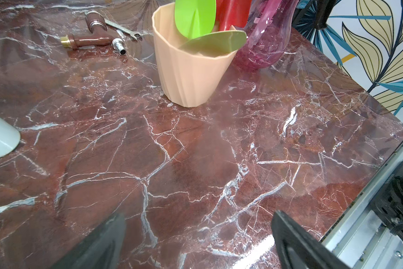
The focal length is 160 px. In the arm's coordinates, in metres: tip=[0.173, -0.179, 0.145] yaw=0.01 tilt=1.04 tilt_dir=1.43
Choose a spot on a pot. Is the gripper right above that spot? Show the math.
Pot: pixel (186, 75)
Where the gripper would land: (172, 226)
Offset right in the picture: about -0.002 m
Offset up in the picture: about 0.180 m
Picture right, in the arm's axes = (cos(yaw), sin(yaw)) = (cos(0.01), sin(0.01)) = (1.000, 0.010)
Picture up, in the arm's axes = (-sin(yaw), cos(yaw)) = (-0.010, 1.000)
Move = offset right * picture right + offset up * picture up = -0.002 * (1.000, 0.010) + 0.180 * (-0.010, 1.000) = (-0.004, 0.180) m
Goal = tip + move = (0.173, -0.179) + (-0.004, 0.180) = (0.169, 0.001) m
Distance to move = sqrt((-0.004)^2 + 0.180^2) = 0.180 m
Lined up (within 0.02 m)? 0.180 >= 0.02, so no
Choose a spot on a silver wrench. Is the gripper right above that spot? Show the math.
Silver wrench: pixel (122, 28)
Where the gripper would land: (172, 226)
Offset right in the picture: about -0.156 m
Offset up in the picture: about 0.396 m
Picture right, in the arm's axes = (cos(yaw), sin(yaw)) = (cos(0.01), sin(0.01)) = (1.000, 0.010)
Picture up, in the arm's axes = (-sin(yaw), cos(yaw)) = (-0.010, 1.000)
Move = offset right * picture right + offset up * picture up = -0.156 * (1.000, 0.010) + 0.396 * (-0.010, 1.000) = (-0.160, 0.394) m
Goal = tip + move = (0.173, -0.179) + (-0.160, 0.394) = (0.013, 0.215) m
Distance to move = sqrt((-0.160)^2 + 0.394^2) = 0.425 m
Lined up (within 0.02 m)? 0.425 >= 0.02, so no
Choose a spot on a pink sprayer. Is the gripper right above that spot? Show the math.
Pink sprayer: pixel (266, 34)
Where the gripper would land: (172, 226)
Offset right in the picture: about 0.183 m
Offset up in the picture: about 0.365 m
Picture right, in the arm's axes = (cos(yaw), sin(yaw)) = (cos(0.01), sin(0.01)) = (1.000, 0.010)
Picture up, in the arm's axes = (-sin(yaw), cos(yaw)) = (-0.010, 1.000)
Move = offset right * picture right + offset up * picture up = 0.183 * (1.000, 0.010) + 0.365 * (-0.010, 1.000) = (0.179, 0.367) m
Goal = tip + move = (0.173, -0.179) + (0.179, 0.367) = (0.352, 0.188) m
Distance to move = sqrt(0.179^2 + 0.367^2) = 0.408 m
Lined up (within 0.02 m)? 0.408 >= 0.02, so no
